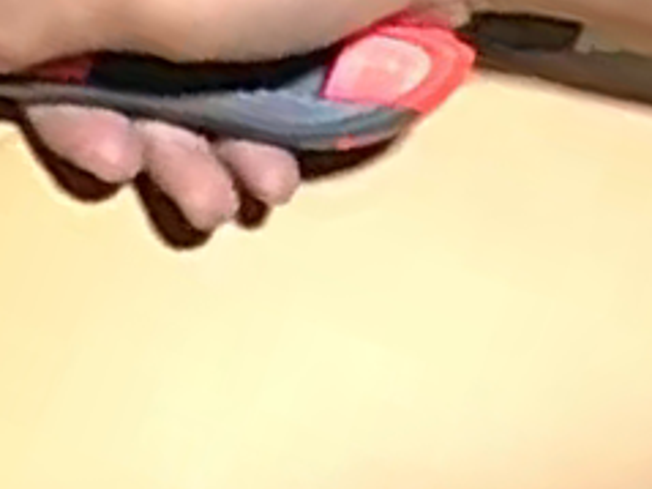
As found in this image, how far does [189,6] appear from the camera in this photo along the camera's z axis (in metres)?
0.391

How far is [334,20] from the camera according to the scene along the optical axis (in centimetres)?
40.1

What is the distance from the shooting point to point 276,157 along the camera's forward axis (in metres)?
0.425

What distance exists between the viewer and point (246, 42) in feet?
1.308

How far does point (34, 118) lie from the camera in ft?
1.423
